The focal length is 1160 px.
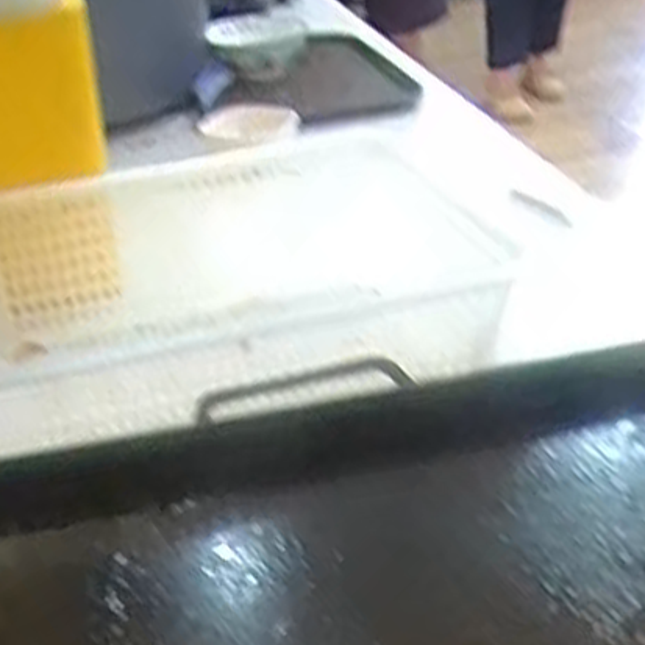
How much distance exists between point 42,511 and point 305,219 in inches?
16.11

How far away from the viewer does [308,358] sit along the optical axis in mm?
832

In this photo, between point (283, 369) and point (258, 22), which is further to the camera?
point (258, 22)

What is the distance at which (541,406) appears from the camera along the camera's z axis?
0.817 metres

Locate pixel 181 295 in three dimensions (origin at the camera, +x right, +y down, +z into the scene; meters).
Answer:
(-0.131, -0.025, 1.085)

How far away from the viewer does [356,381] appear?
2.664 feet

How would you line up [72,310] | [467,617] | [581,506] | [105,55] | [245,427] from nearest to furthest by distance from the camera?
[467,617]
[581,506]
[245,427]
[72,310]
[105,55]

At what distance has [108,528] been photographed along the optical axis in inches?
30.93

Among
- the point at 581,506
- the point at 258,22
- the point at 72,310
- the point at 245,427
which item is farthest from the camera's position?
the point at 258,22

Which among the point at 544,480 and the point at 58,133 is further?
the point at 58,133

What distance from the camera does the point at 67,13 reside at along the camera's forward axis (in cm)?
104.3

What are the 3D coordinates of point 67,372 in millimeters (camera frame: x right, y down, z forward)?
(-170, 33, 767)

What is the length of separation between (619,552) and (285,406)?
0.808ft

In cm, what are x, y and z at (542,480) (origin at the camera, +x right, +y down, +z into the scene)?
(14.0, 10.0, 74.3)

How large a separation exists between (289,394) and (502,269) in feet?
0.588

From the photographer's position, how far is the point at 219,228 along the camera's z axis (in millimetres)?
1085

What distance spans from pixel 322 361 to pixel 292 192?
283 mm

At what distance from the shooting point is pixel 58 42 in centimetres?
107.7

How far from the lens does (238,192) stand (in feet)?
3.545

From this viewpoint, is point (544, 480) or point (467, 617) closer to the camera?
point (467, 617)

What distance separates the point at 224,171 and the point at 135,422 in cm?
31.4

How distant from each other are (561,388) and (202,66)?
1020 millimetres

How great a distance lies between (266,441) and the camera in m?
0.796
